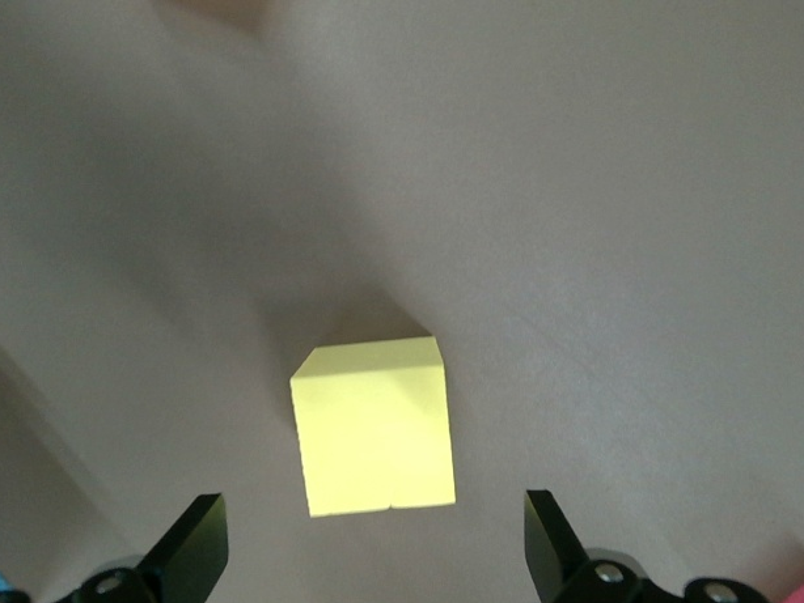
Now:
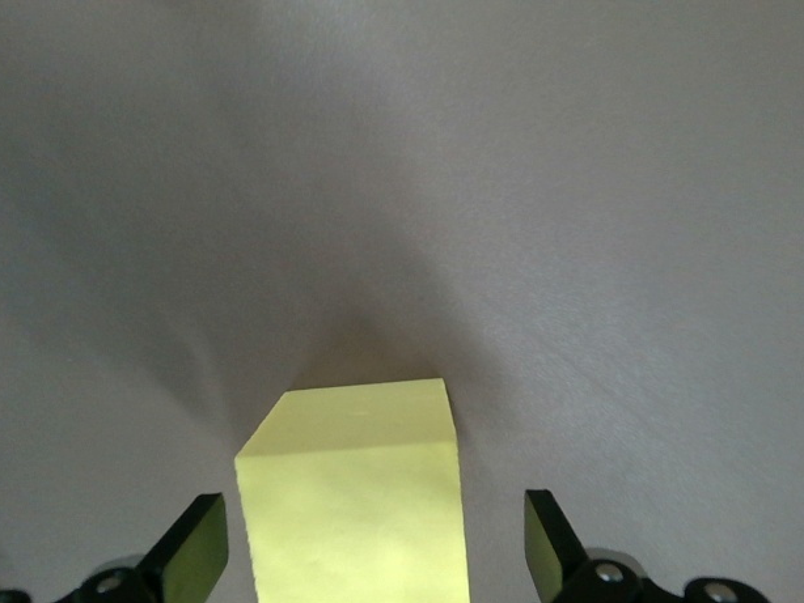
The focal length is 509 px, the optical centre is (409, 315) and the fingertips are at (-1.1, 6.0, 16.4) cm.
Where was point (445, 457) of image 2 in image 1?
[435, 375]
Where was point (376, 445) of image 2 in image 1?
[387, 369]
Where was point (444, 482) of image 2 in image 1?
[434, 395]
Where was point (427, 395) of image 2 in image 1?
[423, 346]
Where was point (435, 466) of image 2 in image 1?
[427, 382]
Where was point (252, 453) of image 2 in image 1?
[301, 375]
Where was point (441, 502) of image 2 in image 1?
[433, 410]
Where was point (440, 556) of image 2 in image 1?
[433, 450]
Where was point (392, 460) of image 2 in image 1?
[398, 380]
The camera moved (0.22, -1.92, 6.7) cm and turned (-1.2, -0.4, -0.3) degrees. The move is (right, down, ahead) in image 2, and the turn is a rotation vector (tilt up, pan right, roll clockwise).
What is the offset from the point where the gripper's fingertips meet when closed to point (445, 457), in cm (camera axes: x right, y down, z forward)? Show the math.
In image 1: (435, 375)
Lens distortion: small
Without the rotation = (435, 375) rotated by (1.2, 0.4, 0.3) degrees = (438, 364)
Parallax in y = 364 - 457 = -93 px
Pixels from centre = 364 - 315 = 49 px
Depth = (focal length · move down - pixels from centre · move ahead) / parallax = (509 · (-1.92) - 49 · 6.7) / (-93) = (-977.28 - 328.3) / (-93) = -1305.58 / (-93) = 14.0 cm
Right of the camera = (x - centre x) · depth / focal length = (445 - 409) · 14.0 / 509 = 1.0 cm
Down from the camera = (y - centre y) · depth / focal length = (457 - 315) · 14.0 / 509 = 3.9 cm
From the fingertips = (right, down, depth) - fingertips = (1.0, 3.9, 14.0) - (-1.1, 6.0, 16.4) = (2.1, -2.1, -2.4) cm
Is that point where the fingertips would close? no
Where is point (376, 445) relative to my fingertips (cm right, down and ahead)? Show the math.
In image 1: (387, 369)
Lens distortion: small
Without the rotation = (387, 369) rotated by (1.2, 0.4, 0.3) degrees = (390, 358)
Parallax in y = 358 - 445 = -87 px
Pixels from centre = 358 - 315 = 43 px
Depth = (focal length · move down - pixels from centre · move ahead) / parallax = (509 · (-1.92) - 43 · 6.7) / (-87) = (-977.28 - 288.1) / (-87) = -1265.38 / (-87) = 14.5 cm
Right of the camera = (x - centre x) · depth / focal length = (376 - 409) · 14.5 / 509 = -0.9 cm
Down from the camera = (y - centre y) · depth / focal length = (445 - 315) · 14.5 / 509 = 3.7 cm
From the fingertips = (right, down, depth) - fingertips = (-0.9, 3.7, 14.5) - (-1.1, 6.0, 16.4) = (0.2, -2.3, -1.9) cm
Is that point where the fingertips would close? no
